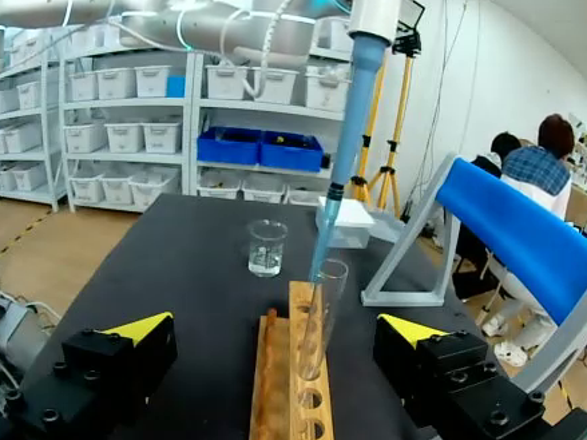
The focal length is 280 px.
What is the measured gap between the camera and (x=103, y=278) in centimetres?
39.9

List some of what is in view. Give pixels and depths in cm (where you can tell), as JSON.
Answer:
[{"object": "test tube", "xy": [322, 308], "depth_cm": 18.9}, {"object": "rack", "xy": [293, 428], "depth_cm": 17.8}, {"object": "beaker", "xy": [268, 249]}]

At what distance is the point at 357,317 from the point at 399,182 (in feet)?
7.76

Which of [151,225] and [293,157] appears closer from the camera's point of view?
[151,225]

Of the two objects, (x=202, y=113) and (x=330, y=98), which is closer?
(x=330, y=98)

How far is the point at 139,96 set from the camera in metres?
1.69

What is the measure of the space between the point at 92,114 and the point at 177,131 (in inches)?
43.19

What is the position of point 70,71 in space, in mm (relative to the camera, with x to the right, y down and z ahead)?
(-2032, -1384, 1715)

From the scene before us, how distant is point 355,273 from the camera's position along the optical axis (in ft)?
1.74

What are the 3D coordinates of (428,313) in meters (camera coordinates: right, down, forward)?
(0.241, 0.164, 0.440)

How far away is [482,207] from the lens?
27.0 centimetres

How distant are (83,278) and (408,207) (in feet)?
9.10

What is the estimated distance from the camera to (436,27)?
1909 millimetres

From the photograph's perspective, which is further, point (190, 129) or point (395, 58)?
point (395, 58)

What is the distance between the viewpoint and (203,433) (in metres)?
0.22

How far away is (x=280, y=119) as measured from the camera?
2312mm

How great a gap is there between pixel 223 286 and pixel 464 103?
284.9cm

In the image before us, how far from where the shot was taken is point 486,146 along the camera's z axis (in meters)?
2.44
